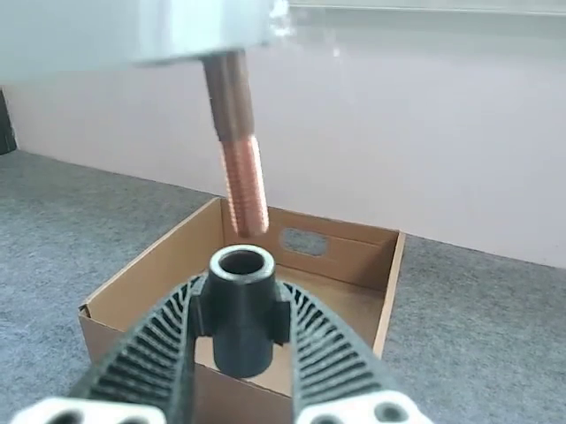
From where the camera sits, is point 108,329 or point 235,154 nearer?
point 235,154

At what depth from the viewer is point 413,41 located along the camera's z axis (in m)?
0.40

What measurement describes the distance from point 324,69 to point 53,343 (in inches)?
14.61

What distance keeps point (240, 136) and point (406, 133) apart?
0.40 metres

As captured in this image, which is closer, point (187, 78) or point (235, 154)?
point (235, 154)

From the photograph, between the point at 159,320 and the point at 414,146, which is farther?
the point at 414,146

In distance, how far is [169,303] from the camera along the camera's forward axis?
0.352 ft

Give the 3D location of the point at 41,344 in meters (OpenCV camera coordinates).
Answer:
(-0.199, 0.106, 0.320)

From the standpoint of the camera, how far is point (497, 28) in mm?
362

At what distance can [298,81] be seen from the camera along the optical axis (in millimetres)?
463

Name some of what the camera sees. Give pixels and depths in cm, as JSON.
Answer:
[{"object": "black sleeve", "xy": [237, 305], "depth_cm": 10.8}]

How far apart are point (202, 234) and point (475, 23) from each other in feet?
1.06

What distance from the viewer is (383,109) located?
0.44 m

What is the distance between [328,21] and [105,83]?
353 millimetres

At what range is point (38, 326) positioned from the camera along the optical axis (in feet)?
1.11

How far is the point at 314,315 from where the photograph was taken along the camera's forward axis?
0.339 ft

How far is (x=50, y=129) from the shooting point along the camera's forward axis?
0.68 meters

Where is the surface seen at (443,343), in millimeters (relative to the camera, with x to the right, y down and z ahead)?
(128, 109, 334)
